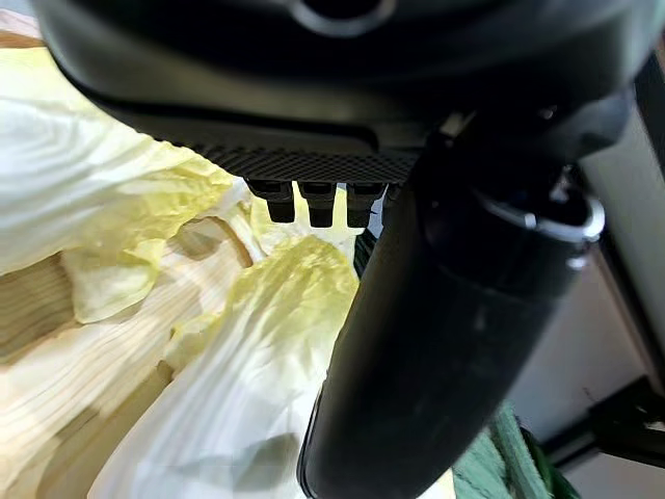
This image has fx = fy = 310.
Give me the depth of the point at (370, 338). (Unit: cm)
About 6.2 centimeters.

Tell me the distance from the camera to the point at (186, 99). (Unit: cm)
Roughly 5.1 centimeters from the viewpoint.

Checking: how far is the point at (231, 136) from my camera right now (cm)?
6.1 centimeters from the camera.

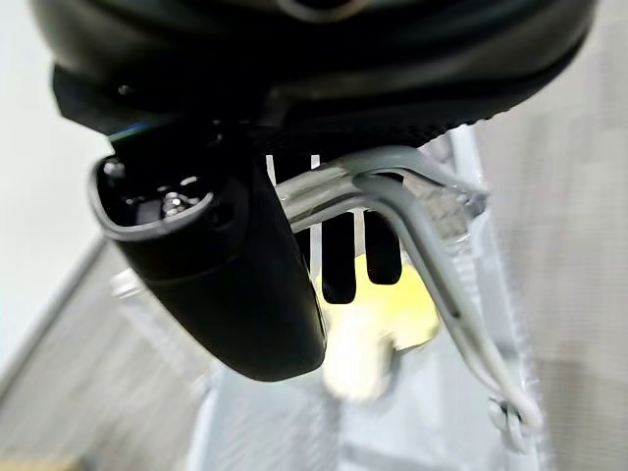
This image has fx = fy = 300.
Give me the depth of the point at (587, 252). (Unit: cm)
About 57.8 centimeters.

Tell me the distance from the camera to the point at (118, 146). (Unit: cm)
Roughly 5.5 centimeters from the viewpoint.

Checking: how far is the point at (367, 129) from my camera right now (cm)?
6.1 centimeters from the camera.

